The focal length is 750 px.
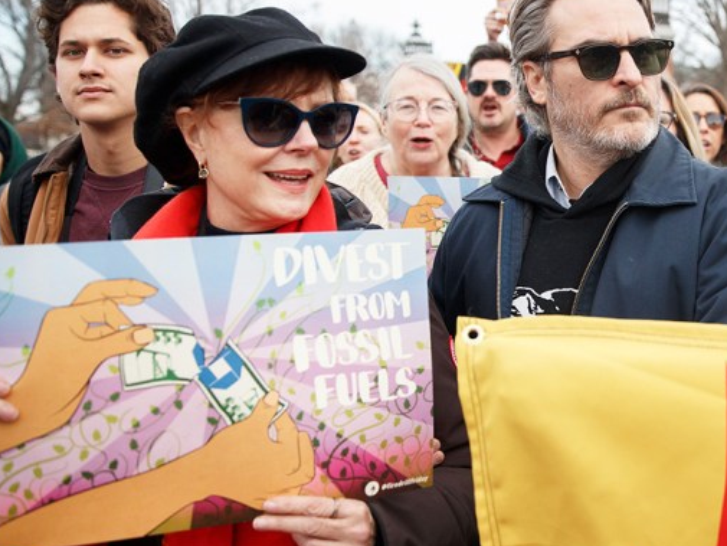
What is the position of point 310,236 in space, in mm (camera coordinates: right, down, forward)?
(-101, -69, 1446)

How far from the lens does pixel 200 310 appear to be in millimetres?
1382

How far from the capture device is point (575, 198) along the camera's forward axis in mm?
2236

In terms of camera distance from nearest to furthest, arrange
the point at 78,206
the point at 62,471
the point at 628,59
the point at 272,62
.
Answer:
the point at 62,471 < the point at 272,62 < the point at 628,59 < the point at 78,206

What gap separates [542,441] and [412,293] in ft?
1.24

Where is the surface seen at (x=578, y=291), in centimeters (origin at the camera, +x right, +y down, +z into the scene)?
(57, 5, 199)

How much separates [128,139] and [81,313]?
5.30 ft

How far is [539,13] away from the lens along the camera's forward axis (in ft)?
7.55

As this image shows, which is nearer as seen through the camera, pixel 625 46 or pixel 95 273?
pixel 95 273

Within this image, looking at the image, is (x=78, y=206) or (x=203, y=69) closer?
(x=203, y=69)

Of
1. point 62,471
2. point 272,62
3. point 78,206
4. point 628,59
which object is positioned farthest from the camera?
point 78,206

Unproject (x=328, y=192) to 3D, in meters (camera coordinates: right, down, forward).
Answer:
(-0.09, -0.21, 1.96)

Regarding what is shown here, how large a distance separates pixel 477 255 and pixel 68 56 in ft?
5.37

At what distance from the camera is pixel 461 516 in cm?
160

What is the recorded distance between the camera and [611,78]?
212 centimetres

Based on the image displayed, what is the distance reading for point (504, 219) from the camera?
88.0 inches

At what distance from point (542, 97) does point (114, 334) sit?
1.58 metres

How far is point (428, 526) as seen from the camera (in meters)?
1.53

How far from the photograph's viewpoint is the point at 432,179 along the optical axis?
3.17 metres

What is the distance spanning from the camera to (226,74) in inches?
64.6

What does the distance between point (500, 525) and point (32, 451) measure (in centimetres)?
83

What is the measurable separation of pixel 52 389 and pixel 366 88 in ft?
126

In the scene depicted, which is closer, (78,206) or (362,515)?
(362,515)
